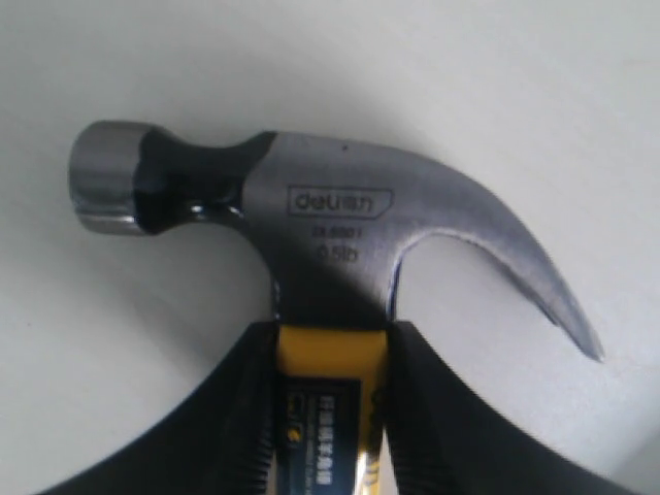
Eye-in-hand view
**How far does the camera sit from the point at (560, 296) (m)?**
~0.111 m

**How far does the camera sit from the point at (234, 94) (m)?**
~0.111 m

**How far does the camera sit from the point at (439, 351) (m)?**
~0.122 m

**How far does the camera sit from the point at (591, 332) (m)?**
~0.119 m

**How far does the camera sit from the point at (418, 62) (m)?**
~0.110 m

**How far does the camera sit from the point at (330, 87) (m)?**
~0.111 m

